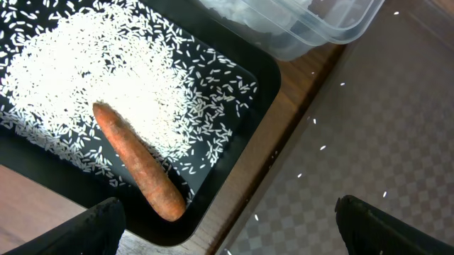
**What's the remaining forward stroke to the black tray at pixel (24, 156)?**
Still 96 mm.

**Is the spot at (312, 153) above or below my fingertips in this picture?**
The spot at (312, 153) appears above the fingertips in the picture.

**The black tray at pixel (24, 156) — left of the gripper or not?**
Yes

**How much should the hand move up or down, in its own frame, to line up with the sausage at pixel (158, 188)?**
The TCP, moving up or down in gripper coordinates to center on the sausage at pixel (158, 188), needs to go 65 mm down.

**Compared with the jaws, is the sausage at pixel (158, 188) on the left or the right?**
Left for the sausage at pixel (158, 188).

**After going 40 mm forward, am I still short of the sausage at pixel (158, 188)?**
Yes

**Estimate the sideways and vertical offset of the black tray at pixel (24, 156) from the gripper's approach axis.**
Shift 177 mm to the left and 38 mm down.

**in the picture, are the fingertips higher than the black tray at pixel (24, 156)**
No.

